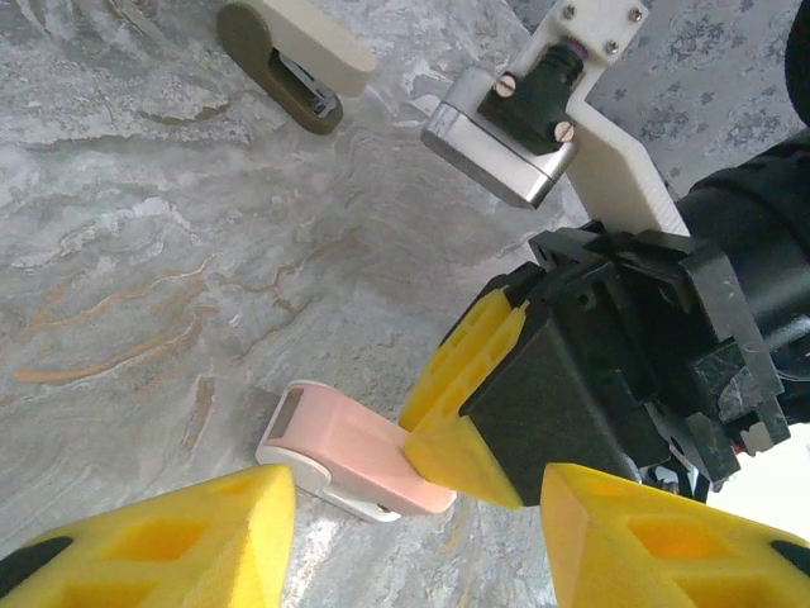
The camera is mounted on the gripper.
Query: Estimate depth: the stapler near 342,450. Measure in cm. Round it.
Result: 15 centimetres.
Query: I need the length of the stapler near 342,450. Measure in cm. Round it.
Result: 7 centimetres.
